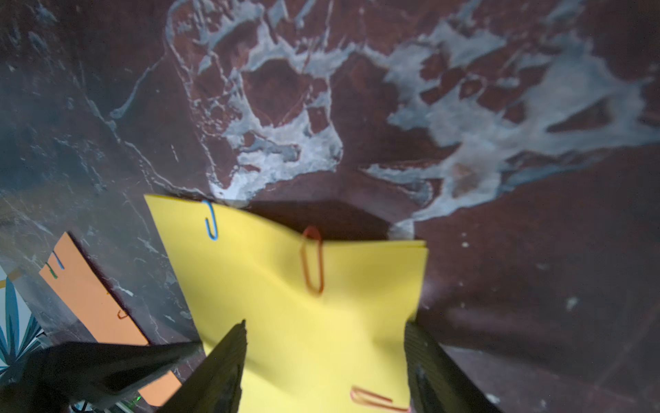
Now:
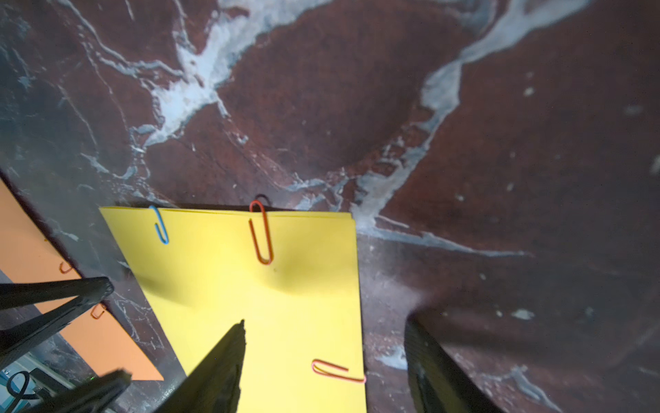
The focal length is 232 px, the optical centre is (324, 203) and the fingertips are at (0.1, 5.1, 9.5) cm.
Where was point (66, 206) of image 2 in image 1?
[124, 270]
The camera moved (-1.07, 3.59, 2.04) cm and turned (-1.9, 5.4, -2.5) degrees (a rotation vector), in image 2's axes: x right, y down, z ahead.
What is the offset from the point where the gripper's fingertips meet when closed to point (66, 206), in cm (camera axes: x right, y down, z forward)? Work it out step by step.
In image 1: (124, 270)
Lens distortion: small, but non-square pixels can throw off triangulation
Depth ≈ 15.4 cm
Right of the camera = (x − centre x) × depth / focal length = (66 − 324) × 15.4 / 232 = -17.1 cm
Down from the camera = (y − centre y) × depth / focal length = (206 − 203) × 15.4 / 232 = 0.2 cm
From the fingertips = (right, down, depth) − fingertips = (-17.1, 0.2, 15.4) − (0.1, 5.1, 9.5) = (-17.2, -4.9, 5.9) cm
If I closed now, would that point be between the fingertips? no
